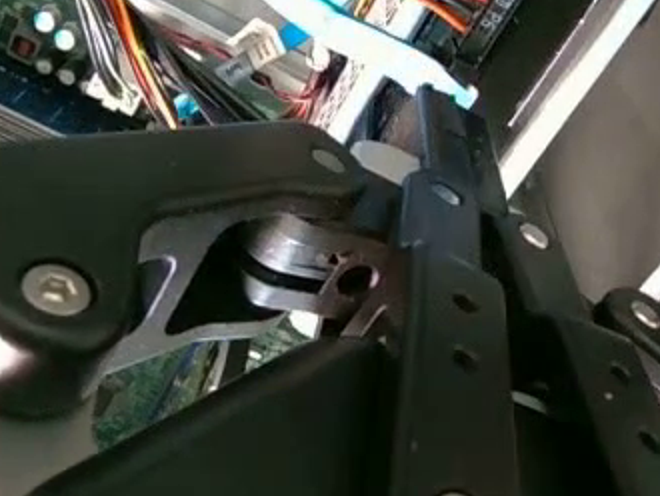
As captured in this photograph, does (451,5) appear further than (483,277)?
Yes

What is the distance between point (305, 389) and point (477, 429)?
0.059 feet

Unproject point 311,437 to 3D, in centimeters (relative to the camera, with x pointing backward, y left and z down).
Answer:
(-7.8, 0.2, 1.8)

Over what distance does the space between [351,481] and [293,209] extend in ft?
0.14

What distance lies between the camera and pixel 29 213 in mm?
81

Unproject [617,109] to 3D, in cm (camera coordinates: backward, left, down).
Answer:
(-27.9, -10.5, -5.1)

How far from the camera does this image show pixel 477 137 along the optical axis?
14.4cm

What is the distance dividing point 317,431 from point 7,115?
279 mm

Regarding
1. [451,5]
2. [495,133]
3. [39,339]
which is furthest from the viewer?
[495,133]

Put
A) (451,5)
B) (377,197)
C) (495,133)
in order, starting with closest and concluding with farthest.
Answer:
(377,197) → (451,5) → (495,133)

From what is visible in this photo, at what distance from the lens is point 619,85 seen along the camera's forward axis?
285mm

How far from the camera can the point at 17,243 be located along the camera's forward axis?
0.08m

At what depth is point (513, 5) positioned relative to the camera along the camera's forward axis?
15.1cm

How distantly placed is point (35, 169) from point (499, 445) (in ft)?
0.18

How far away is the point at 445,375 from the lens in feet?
0.27

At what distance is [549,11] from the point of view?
160 mm

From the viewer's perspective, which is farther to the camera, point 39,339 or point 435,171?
point 435,171

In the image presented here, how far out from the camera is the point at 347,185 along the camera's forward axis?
0.11 metres

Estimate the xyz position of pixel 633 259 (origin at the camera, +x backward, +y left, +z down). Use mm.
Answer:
(-231, -90, 3)

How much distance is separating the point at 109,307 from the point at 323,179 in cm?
4.1

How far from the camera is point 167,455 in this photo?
0.07 meters
